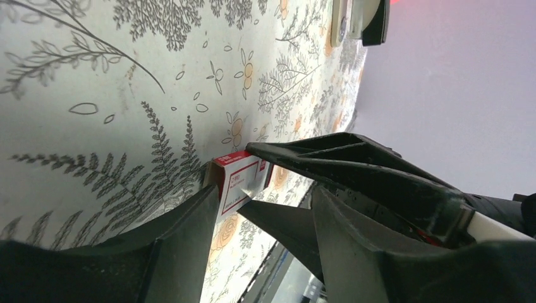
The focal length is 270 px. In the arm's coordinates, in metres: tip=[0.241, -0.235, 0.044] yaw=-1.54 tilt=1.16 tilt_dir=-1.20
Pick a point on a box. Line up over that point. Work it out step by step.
Box: pixel (239, 170)
Going straight down, the gripper lands at: (265, 188)
Gap right in the picture ≈ 0.012 m (measured in the arm's xy plane; from this camera angle, the point appears left of the landing spot)
Gap up in the picture ≈ -0.003 m
Picture right, in the arm's axes = (cos(yaw), sin(yaw)) = (cos(-1.54), sin(-1.54)) = (0.031, -1.000)
Picture up, in the arm's axes = (-sin(yaw), cos(yaw)) = (1.000, 0.031)
Move = gap right · picture right + gap up · picture up = 0.012 · (0.031, -1.000) + (-0.003) · (1.000, 0.031) = (-0.003, -0.012) m
Target = tip + move = (0.241, -0.235) + (-0.003, -0.012) = (0.238, -0.247) m
Distance to move = √((-0.003)² + (-0.012)²) = 0.012 m
Lined up before moving (within 0.02 m)? 0.012 < 0.02, so yes
